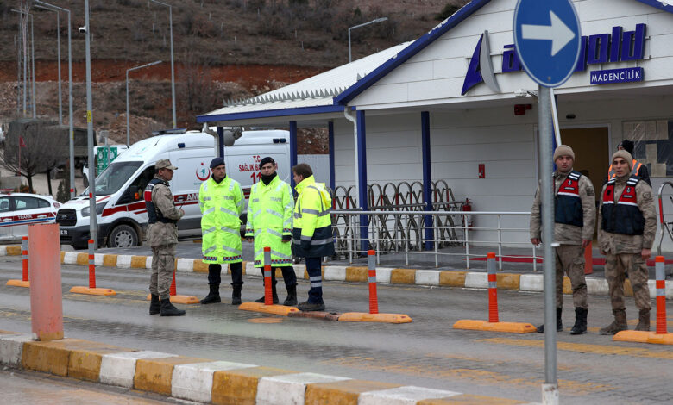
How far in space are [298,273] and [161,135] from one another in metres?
8.95

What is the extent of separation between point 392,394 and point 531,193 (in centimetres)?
1296

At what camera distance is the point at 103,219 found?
75.3 feet

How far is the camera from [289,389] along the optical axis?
7.02 meters

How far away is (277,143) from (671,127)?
1225 cm

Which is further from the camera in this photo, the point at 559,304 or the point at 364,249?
the point at 364,249

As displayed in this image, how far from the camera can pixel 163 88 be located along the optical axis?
79312 millimetres

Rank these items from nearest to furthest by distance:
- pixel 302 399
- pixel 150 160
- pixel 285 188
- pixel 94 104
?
pixel 302 399 < pixel 285 188 < pixel 150 160 < pixel 94 104

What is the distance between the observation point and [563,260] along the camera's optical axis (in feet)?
32.1

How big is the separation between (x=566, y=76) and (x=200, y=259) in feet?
46.8

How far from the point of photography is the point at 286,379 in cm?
715

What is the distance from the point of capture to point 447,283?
14953 mm

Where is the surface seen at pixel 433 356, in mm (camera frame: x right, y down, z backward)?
(915, 1452, -8867)

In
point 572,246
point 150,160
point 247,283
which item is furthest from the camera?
point 150,160

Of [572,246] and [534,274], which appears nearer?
[572,246]

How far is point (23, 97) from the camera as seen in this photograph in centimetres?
7044

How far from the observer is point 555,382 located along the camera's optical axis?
5.65 metres

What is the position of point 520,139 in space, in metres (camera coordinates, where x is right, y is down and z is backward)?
(3.71, -1.28, -18.94)

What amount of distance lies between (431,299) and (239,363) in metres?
5.39

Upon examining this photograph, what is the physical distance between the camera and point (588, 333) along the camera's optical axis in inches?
392

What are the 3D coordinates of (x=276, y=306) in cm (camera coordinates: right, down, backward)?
(-79, 138, -1245)

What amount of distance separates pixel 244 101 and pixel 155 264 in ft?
33.0
